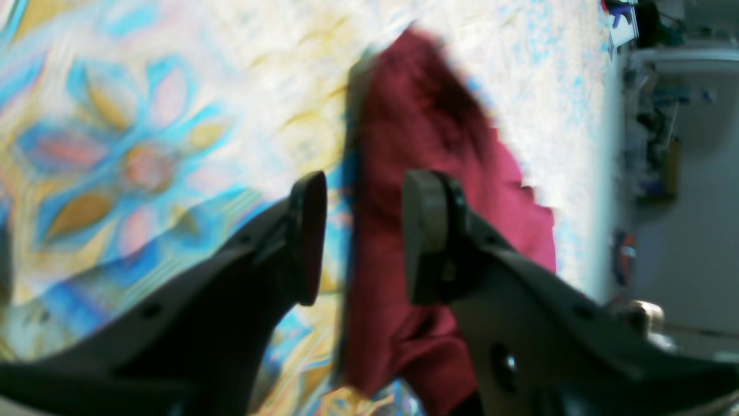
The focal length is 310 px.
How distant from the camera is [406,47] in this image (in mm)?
190

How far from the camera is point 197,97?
115mm

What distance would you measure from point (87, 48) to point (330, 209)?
10.7 centimetres

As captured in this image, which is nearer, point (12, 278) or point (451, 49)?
point (12, 278)

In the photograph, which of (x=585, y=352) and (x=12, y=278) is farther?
(x=12, y=278)

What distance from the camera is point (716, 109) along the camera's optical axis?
1.539m

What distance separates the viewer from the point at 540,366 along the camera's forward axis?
6.2 cm

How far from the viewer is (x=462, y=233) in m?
0.085

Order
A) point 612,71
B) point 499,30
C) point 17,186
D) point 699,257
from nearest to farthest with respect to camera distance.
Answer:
point 17,186 → point 499,30 → point 612,71 → point 699,257

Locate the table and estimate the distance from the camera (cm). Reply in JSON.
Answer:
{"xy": [144, 115], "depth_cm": 10.3}

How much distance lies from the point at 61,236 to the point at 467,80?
0.887ft

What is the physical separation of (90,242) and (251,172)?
5.7 centimetres

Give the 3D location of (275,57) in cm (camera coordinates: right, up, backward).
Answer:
(-4.3, 6.7, -13.6)

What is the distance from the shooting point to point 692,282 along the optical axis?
4.960 ft

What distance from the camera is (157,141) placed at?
10.7 centimetres

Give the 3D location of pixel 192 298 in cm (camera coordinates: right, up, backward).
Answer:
(-3.5, -1.7, -6.0)

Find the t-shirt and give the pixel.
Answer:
(428, 144)

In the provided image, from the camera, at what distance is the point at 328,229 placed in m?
0.165

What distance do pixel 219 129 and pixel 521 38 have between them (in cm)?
35.9
